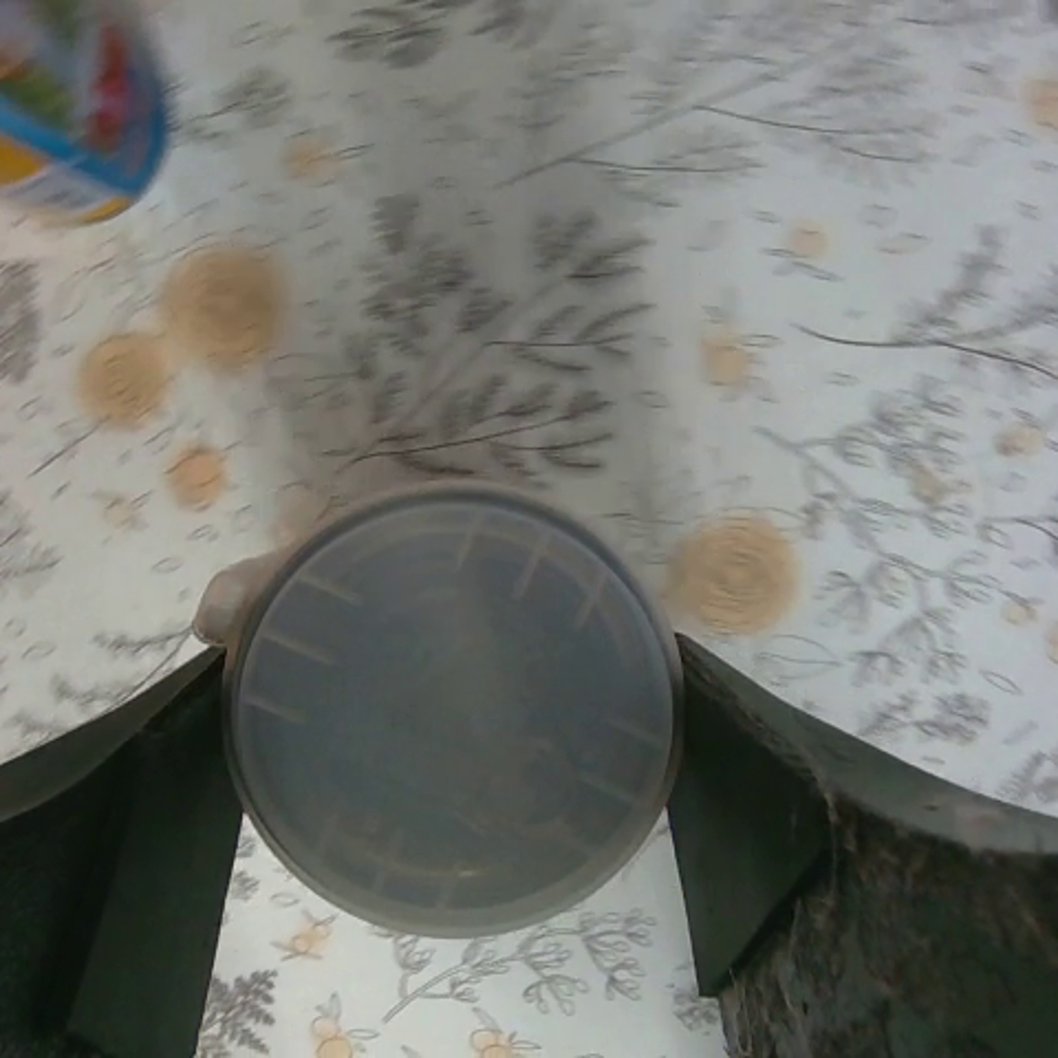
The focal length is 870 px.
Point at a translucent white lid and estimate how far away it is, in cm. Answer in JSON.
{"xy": [450, 688], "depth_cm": 12.0}
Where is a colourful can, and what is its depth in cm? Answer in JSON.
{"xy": [36, 98], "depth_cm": 19.7}
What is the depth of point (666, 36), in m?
0.25
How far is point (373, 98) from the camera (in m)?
0.26
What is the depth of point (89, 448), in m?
0.28
